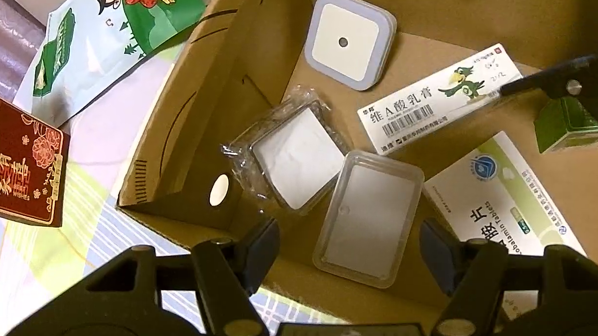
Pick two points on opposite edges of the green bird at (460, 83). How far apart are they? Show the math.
Real size: about 2.4 cm
Endpoints: (451, 76), (477, 97)
Size in the image = sqrt((477 - 451)^2 + (97 - 76)^2) = 33 px
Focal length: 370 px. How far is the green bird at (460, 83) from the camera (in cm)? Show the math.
Depth = focal length * real size / size in the image = 370 * 2.4 / 33 = 26.9 cm
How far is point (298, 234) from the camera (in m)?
0.262
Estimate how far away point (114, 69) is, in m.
0.318
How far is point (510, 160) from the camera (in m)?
0.235
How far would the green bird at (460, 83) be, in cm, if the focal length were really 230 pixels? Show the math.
Depth = focal length * real size / size in the image = 230 * 2.4 / 33 = 16.7 cm
